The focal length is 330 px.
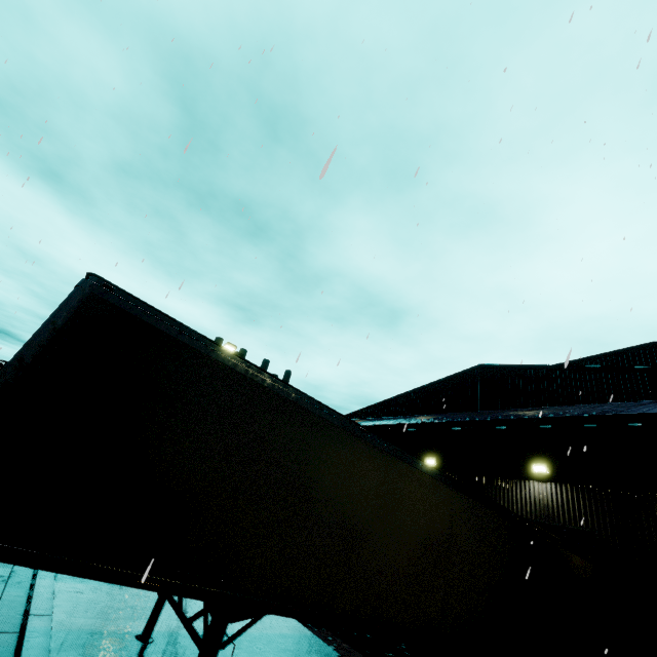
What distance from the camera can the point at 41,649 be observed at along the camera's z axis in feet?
14.4

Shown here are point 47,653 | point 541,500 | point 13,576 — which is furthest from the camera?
point 541,500

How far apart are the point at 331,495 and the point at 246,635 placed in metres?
3.81

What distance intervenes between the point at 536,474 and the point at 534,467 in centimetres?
29

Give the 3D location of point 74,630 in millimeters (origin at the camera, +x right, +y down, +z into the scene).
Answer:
(-3922, 4666, 5070)

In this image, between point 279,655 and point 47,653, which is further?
point 279,655

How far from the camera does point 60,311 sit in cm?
377

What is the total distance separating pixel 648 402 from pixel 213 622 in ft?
40.8

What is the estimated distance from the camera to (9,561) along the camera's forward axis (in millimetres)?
3053

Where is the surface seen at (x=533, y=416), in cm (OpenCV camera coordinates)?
(548, 235, 879)

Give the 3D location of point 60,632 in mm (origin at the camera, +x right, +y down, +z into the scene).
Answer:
(-4022, 4560, 4922)

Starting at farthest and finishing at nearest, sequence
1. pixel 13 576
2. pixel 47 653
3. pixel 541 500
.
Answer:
pixel 541 500
pixel 13 576
pixel 47 653

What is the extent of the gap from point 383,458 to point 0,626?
656 centimetres

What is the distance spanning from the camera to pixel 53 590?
6152mm

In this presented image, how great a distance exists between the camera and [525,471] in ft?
43.1

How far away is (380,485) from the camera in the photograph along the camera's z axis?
5.96 m

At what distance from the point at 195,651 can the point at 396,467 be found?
14.6 feet

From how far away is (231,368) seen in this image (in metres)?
4.81

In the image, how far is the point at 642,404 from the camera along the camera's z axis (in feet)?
30.0

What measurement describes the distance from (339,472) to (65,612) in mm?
5194

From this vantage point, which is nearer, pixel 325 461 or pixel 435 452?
pixel 325 461

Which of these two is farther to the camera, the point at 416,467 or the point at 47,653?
the point at 416,467

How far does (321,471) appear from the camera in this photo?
5297mm
